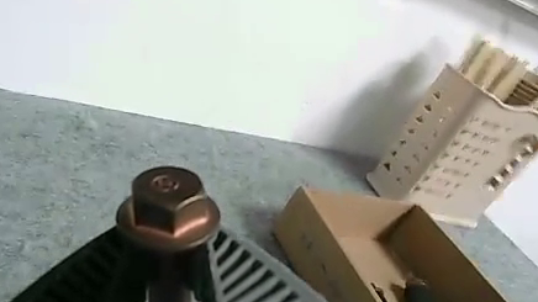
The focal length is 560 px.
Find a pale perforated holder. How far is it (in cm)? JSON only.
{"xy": [465, 143], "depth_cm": 59.2}
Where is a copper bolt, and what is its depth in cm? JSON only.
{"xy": [169, 254], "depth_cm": 11.4}
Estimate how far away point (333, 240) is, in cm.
41.4
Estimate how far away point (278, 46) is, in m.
0.567
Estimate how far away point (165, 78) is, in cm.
54.2
